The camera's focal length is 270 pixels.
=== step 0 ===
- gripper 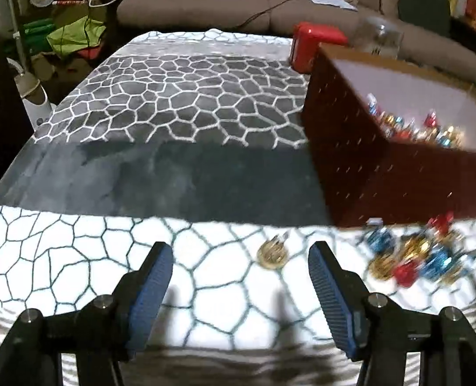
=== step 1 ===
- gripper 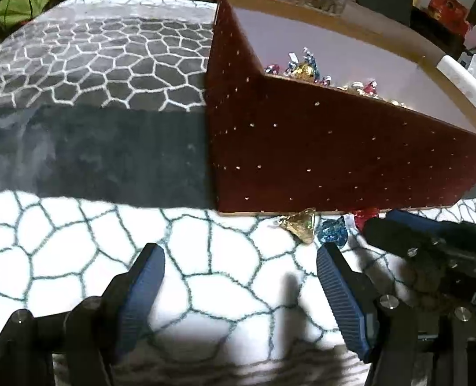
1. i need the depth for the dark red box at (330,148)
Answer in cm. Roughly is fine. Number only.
12
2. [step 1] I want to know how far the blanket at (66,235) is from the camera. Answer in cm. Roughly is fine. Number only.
12
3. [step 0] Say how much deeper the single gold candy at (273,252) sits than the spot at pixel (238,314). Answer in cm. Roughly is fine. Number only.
3
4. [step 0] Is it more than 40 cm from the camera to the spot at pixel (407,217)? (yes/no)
No
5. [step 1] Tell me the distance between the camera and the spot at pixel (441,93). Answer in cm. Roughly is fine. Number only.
22
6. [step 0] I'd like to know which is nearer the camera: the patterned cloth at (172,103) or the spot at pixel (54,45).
patterned cloth at (172,103)
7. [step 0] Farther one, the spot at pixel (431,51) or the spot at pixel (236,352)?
spot at pixel (431,51)
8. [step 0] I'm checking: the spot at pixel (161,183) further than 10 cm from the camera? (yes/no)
Yes
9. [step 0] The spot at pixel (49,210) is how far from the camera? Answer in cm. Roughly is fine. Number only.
19
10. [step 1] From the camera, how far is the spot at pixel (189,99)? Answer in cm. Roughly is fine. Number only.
21
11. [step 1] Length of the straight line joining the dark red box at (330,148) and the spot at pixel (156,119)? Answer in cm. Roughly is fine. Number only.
13
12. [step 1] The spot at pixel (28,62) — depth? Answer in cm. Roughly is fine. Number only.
21
